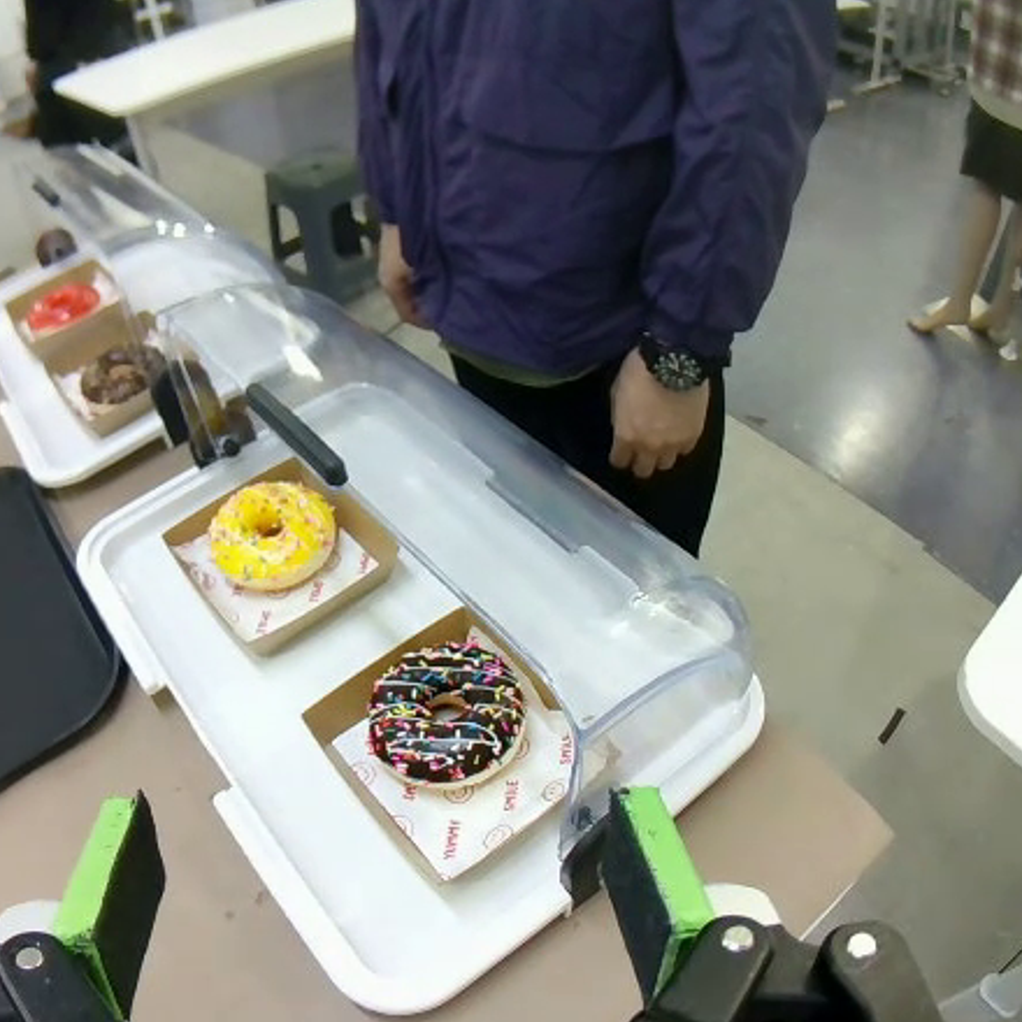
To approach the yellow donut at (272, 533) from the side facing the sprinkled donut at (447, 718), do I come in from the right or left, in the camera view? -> right
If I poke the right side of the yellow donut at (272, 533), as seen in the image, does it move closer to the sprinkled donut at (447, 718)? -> no
